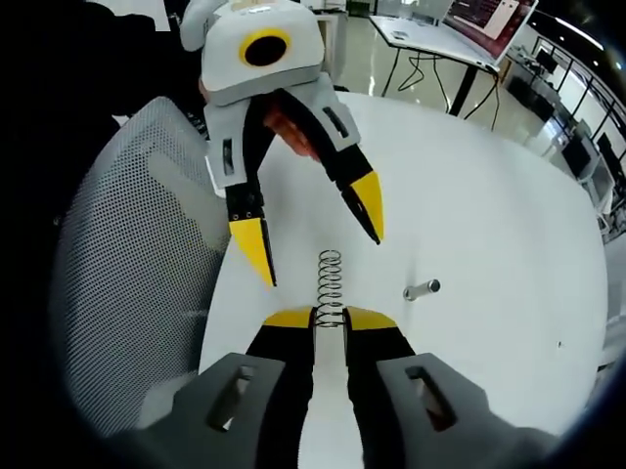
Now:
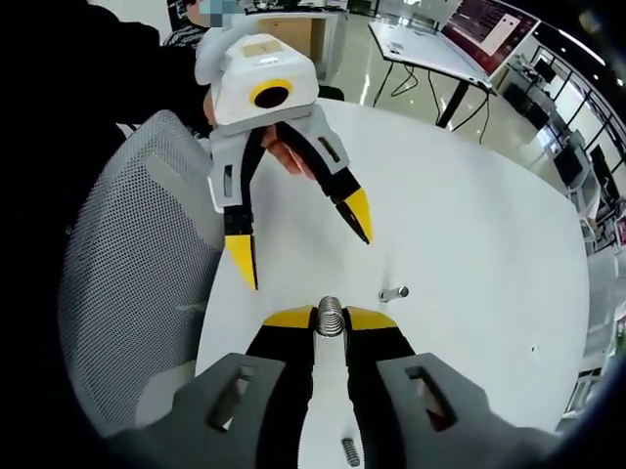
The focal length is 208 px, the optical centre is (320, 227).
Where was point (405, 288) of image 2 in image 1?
[436, 282]
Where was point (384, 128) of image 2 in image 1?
[395, 117]
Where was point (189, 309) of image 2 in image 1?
[190, 315]
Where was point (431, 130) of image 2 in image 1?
[443, 117]
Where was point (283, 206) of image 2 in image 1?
[291, 199]
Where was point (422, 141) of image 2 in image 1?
[434, 129]
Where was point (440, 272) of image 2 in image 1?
[465, 265]
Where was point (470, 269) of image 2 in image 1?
[495, 260]
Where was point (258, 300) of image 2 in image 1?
[266, 303]
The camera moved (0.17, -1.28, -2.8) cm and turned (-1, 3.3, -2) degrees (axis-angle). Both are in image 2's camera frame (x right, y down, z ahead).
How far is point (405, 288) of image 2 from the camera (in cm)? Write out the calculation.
In image 1: (436, 282)
Lens distortion: too large to triangulate
Depth by eye ≈ 19.3 cm
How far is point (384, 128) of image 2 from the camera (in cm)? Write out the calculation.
In image 1: (395, 117)
Lens distortion: too large to triangulate
Depth by eye ≈ 38.9 cm
